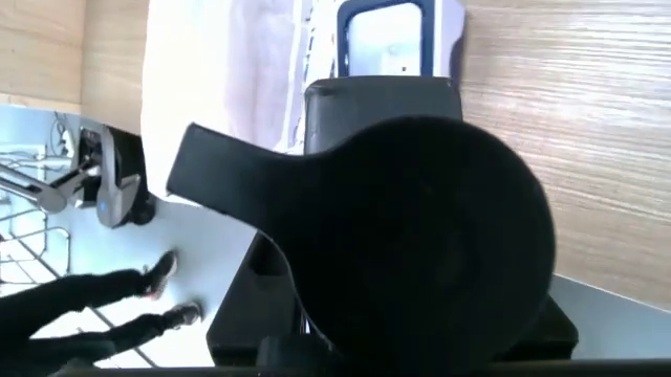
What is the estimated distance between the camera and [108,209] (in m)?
1.80

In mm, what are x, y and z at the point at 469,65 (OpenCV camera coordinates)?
(112, -103, 286)

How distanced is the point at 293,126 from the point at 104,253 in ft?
7.94

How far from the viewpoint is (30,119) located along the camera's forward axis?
8.179ft

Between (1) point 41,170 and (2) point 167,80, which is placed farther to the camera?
(1) point 41,170

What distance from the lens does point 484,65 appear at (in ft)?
0.92

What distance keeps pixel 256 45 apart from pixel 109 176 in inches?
66.09

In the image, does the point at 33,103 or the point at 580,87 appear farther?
the point at 33,103

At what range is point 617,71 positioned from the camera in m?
0.23

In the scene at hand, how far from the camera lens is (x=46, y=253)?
8.862ft

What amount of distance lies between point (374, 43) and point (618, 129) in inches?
7.18

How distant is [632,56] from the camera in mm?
229

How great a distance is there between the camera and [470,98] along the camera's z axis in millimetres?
287

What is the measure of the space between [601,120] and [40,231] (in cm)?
346.8

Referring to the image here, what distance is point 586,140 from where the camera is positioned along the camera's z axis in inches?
9.65

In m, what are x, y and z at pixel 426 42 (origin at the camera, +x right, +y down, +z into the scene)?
(0.065, -0.104, 0.245)

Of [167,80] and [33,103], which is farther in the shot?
[33,103]

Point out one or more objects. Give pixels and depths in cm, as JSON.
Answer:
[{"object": "scanner", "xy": [390, 37], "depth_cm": 25.9}]
